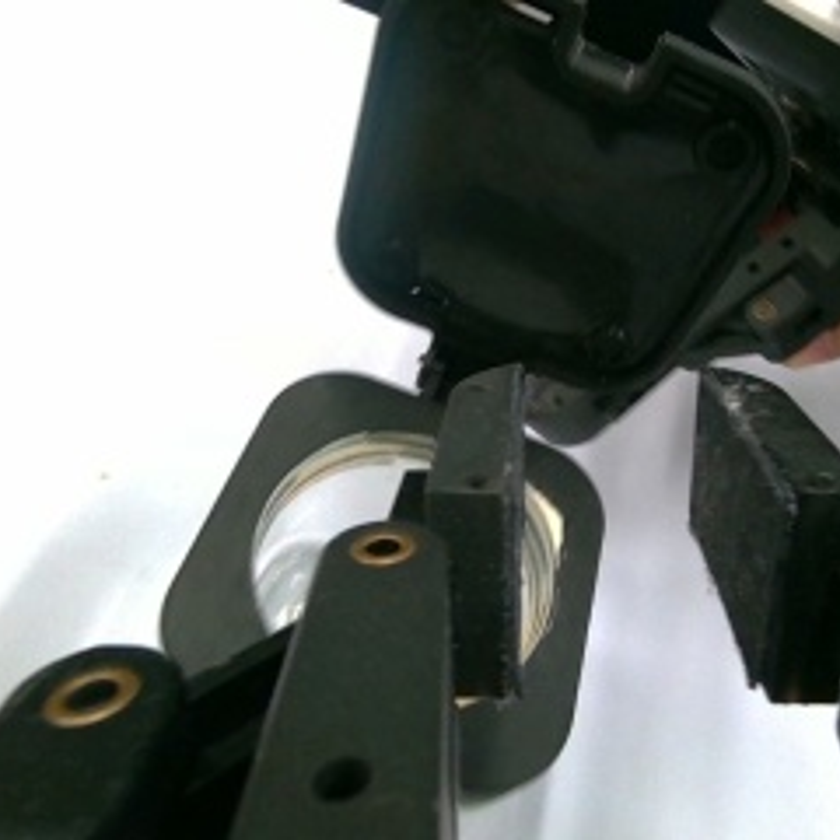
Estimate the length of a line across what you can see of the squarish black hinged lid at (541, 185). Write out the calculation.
True size ≈ 7.7 cm
Edges: (357, 140), (754, 239)
Size in the image = sqrt((754 - 357)^2 + (239 - 140)^2) = 409 px
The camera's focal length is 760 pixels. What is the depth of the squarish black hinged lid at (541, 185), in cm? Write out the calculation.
Distance = focal length * true size / size in the image = 760 * 7.7 / 409 = 14.3 cm
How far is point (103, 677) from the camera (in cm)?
6.0
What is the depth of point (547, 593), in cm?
14.9
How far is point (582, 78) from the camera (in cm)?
12.9
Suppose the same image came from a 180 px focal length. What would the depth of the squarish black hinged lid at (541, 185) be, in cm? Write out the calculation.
Distance = focal length * true size / size in the image = 180 * 7.7 / 409 = 3.4 cm
